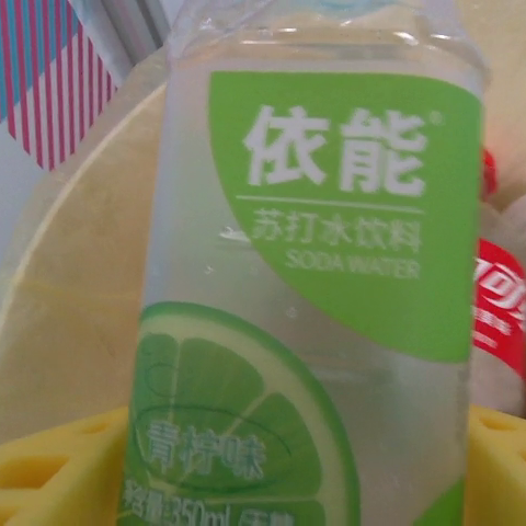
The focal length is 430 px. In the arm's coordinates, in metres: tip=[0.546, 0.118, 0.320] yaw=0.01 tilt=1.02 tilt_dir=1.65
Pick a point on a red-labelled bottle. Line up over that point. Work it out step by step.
Red-labelled bottle: pixel (501, 318)
Spot straight below the gripper: (292, 427)
Gap right in the image ≈ 0.065 m
Gap up in the image ≈ 0.040 m
Image right, in the arm's axes = (cos(yaw), sin(yaw)) = (cos(0.01), sin(0.01)) = (1.000, 0.010)
Image up, in the arm's axes = (-sin(yaw), cos(yaw)) = (-0.010, 1.000)
Move = gap right · image right + gap up · image up = 0.065 · (1.000, 0.010) + 0.040 · (-0.010, 1.000) = (0.065, 0.041) m
Target = tip + move = (0.546, 0.118) + (0.065, 0.041) = (0.611, 0.159) m
Length of the move = √(0.065² + 0.041²) = 0.077 m
Lined up before the move (within 0.02 m)? 0.077 ≥ 0.02, so no
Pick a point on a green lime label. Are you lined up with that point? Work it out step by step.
Green lime label: pixel (317, 274)
Spot straight below the gripper: (292, 427)
Gap right in the image ≈ 0.008 m
Gap up in the image ≈ 0.011 m
Image right, in the arm's axes = (cos(yaw), sin(yaw)) = (cos(0.01), sin(0.01)) = (1.000, 0.010)
Image up, in the arm's axes = (-sin(yaw), cos(yaw)) = (-0.010, 1.000)
Move = gap right · image right + gap up · image up = 0.008 · (1.000, 0.010) + 0.011 · (-0.010, 1.000) = (0.008, 0.011) m
Target = tip + move = (0.546, 0.118) + (0.008, 0.011) = (0.554, 0.129) m
Length of the move = √(0.008² + 0.011²) = 0.014 m
Lined up (within 0.02 m)? 0.014 < 0.02, so yes
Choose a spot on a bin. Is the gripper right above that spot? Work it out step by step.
Bin: pixel (65, 307)
Spot straight below the gripper: (292, 427)
Gap right in the image ≈ -0.069 m
Gap up in the image ≈ 0.038 m
Image right, in the arm's axes = (cos(yaw), sin(yaw)) = (cos(0.01), sin(0.01)) = (1.000, 0.010)
Image up, in the arm's axes = (-sin(yaw), cos(yaw)) = (-0.010, 1.000)
Move = gap right · image right + gap up · image up = -0.069 · (1.000, 0.010) + 0.038 · (-0.010, 1.000) = (-0.069, 0.037) m
Target = tip + move = (0.546, 0.118) + (-0.069, 0.037) = (0.477, 0.155) m
Length of the move = √((-0.069)² + 0.037²) = 0.078 m
Lined up (within 0.02 m)? 0.078 ≥ 0.02, so no
